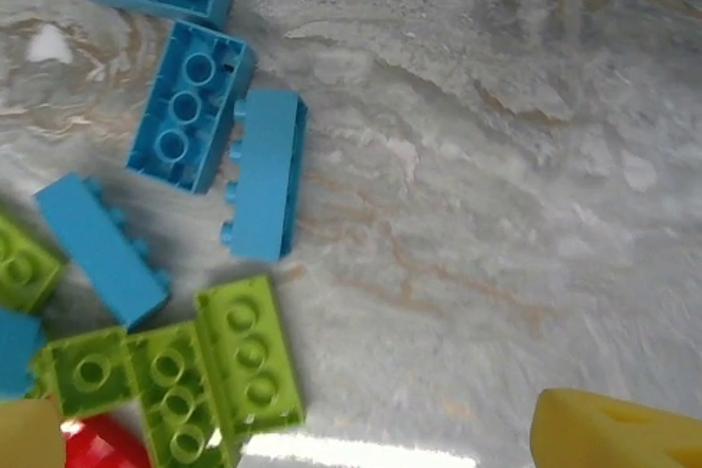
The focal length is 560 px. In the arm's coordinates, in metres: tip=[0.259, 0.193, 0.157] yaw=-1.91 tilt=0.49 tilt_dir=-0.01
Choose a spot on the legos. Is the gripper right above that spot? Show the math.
Legos: at (188, 111)
Spot straight below the gripper: (353, 299)
Offset right in the picture ≈ -0.064 m
Offset up in the picture ≈ 0.079 m
Picture right, in the arm's axes = (cos(yaw), sin(yaw)) = (cos(-1.91), sin(-1.91)) = (-0.333, -0.943)
Picture up, in the arm's axes = (-sin(yaw), cos(yaw)) = (0.943, -0.333)
Move = offset right × picture right + offset up × picture up = -0.064 × (-0.333, -0.943) + 0.079 × (0.943, -0.333) = (0.096, 0.034) m
New position = tip + move = (0.259, 0.193) + (0.096, 0.034) = (0.355, 0.227) m
Distance to move = √(0.096² + 0.034²) = 0.102 m
Lined up (within 0.02 m)? 0.102 ≥ 0.02, so no
